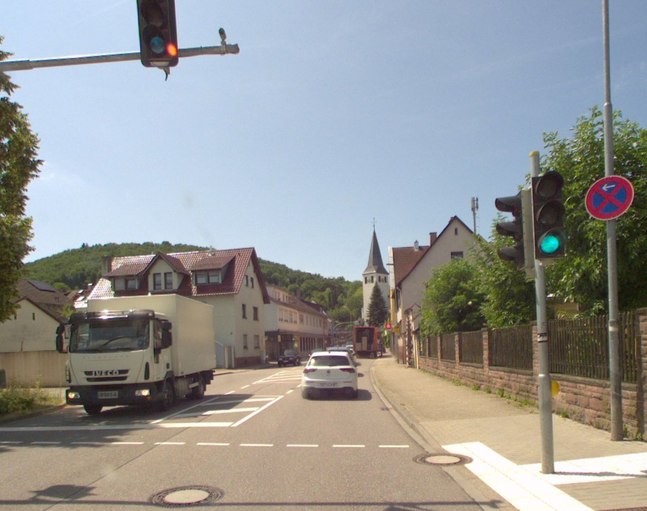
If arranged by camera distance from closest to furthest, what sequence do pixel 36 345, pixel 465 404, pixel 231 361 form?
1. pixel 465 404
2. pixel 36 345
3. pixel 231 361

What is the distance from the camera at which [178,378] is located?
42.6 ft

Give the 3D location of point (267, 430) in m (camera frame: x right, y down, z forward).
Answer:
(-1.06, 3.24, 8.57)

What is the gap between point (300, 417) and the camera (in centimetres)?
1023

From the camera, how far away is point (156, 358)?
38.0 ft

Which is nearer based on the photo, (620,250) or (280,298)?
(620,250)

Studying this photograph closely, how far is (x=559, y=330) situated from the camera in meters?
9.11

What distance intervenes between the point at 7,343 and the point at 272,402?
2475cm

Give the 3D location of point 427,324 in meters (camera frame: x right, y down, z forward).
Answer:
(5.36, 3.52, 24.33)

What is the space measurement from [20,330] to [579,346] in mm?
33191

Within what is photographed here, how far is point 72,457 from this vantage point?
6.52 m

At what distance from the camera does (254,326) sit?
4873cm

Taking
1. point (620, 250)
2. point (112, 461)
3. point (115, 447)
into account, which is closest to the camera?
point (112, 461)

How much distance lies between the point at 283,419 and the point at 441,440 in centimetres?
388

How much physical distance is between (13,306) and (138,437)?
669 cm

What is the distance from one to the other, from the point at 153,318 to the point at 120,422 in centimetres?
284

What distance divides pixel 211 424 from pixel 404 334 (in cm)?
2966

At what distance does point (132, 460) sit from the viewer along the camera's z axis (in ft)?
20.8

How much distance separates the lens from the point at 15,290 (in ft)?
43.9

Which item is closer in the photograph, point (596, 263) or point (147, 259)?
point (596, 263)

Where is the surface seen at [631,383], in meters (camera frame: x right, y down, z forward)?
(4.40, 1.80, 6.59)

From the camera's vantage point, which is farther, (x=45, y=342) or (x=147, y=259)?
(x=147, y=259)

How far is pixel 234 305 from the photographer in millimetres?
44139
